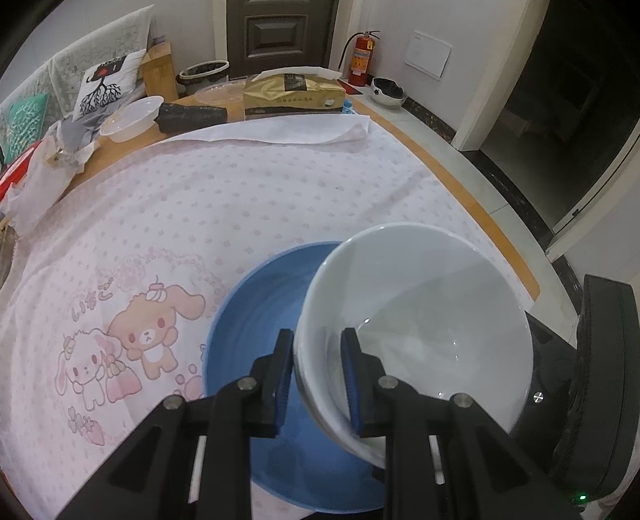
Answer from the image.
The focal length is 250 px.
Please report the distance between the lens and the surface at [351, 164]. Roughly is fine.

Approximately 0.30 m

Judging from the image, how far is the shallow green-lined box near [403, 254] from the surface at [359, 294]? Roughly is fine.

Not in view

